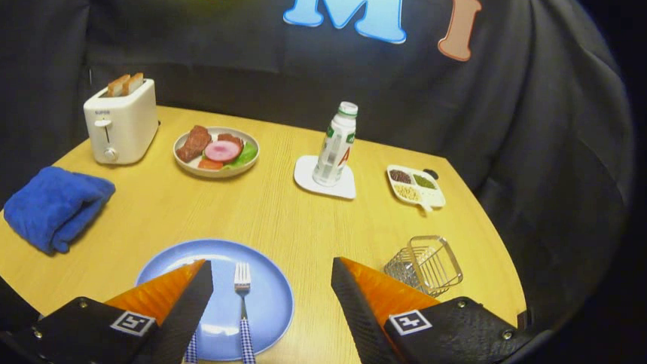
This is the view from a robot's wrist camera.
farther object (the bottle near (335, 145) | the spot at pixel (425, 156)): The spot at pixel (425, 156)
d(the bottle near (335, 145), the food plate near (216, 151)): 26.0 cm
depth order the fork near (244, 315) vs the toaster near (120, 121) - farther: The toaster
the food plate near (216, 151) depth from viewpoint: 50.2 cm
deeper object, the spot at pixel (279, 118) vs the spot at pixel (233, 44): The spot at pixel (279, 118)
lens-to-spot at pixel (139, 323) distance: 5.5 cm
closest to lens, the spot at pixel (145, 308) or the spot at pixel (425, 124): The spot at pixel (145, 308)
